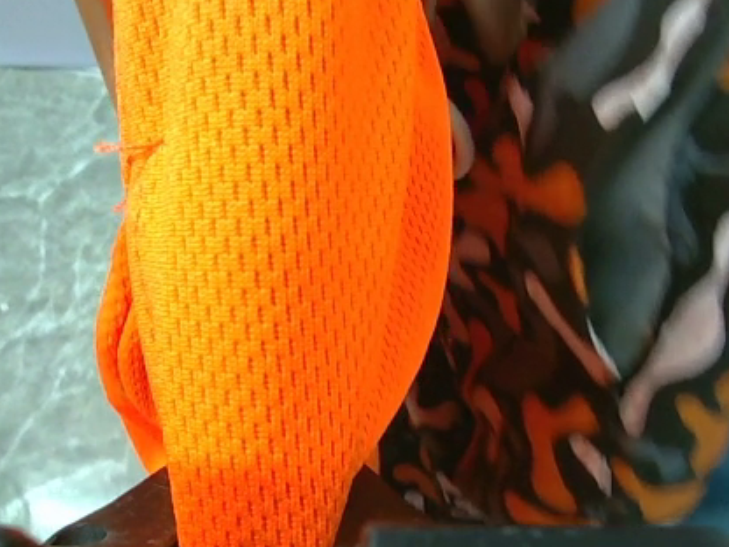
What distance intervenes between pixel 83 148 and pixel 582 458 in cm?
59.6

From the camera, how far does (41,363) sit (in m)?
0.557

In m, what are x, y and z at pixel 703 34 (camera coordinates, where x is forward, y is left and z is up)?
(0.160, -0.073, 0.052)

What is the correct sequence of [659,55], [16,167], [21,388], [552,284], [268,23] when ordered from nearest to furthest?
[268,23] → [659,55] → [552,284] → [21,388] → [16,167]

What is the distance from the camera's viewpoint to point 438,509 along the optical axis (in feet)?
1.587

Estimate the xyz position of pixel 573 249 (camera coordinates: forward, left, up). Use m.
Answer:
(0.190, -0.055, 0.006)

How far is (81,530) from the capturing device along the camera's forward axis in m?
0.071

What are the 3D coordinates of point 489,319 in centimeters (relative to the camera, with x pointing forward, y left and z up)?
(30.5, -5.4, -2.1)

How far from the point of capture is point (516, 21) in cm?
27.9

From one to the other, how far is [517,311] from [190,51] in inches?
8.58

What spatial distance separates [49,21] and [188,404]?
28.79 inches

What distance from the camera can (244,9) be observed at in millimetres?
66

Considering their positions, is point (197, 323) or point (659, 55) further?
point (659, 55)

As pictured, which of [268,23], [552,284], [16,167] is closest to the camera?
[268,23]

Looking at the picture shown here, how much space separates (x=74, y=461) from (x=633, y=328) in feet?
1.536

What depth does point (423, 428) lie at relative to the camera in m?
0.443

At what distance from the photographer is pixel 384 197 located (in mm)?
75

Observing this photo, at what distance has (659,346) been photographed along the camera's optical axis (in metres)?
0.182

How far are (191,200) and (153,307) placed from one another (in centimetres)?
1.2

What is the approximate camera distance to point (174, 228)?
0.069 metres

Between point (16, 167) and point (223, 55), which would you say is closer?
point (223, 55)
